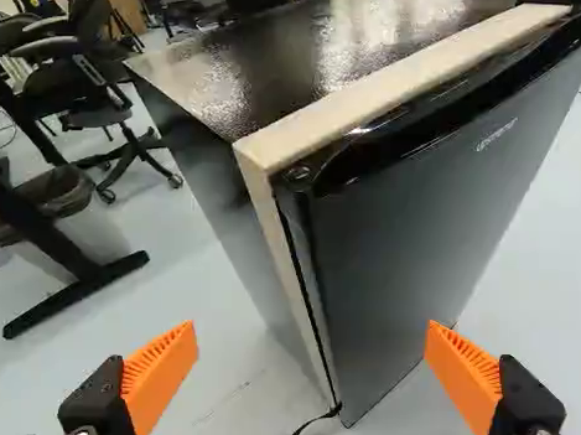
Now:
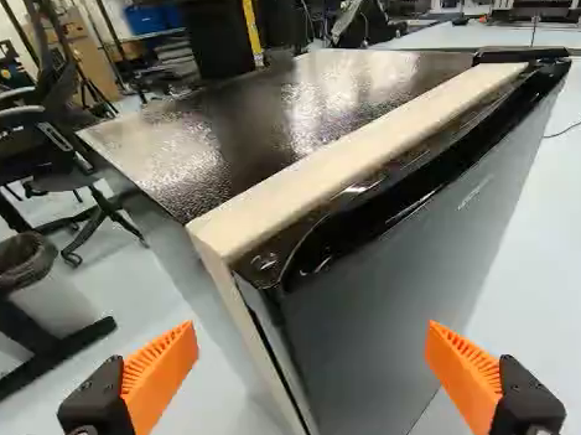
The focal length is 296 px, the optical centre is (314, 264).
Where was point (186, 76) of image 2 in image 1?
[213, 7]
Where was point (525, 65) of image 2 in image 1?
[569, 8]
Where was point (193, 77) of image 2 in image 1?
[221, 9]
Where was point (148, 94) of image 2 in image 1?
[174, 27]
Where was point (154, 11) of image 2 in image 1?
out of view
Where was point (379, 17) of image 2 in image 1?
out of view
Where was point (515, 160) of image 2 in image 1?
[544, 108]
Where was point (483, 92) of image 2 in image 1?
[517, 35]
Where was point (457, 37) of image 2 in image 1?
out of view
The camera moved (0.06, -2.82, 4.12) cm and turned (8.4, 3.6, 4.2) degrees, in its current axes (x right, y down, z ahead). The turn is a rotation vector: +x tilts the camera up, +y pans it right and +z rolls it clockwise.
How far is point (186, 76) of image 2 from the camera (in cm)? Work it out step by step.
Match in image 1: (213, 7)
Lens distortion: small
Without the rotation = (213, 7) rotated by (-8.4, -3.6, -4.2) degrees = (188, 78)
Shift in x = 188 - 186 = 2 px, too small to triangulate
Depth ~ 392.2 cm
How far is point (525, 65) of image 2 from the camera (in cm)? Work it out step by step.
Match in image 1: (569, 8)
Lens distortion: too large to triangulate
Depth ~ 34.0 cm
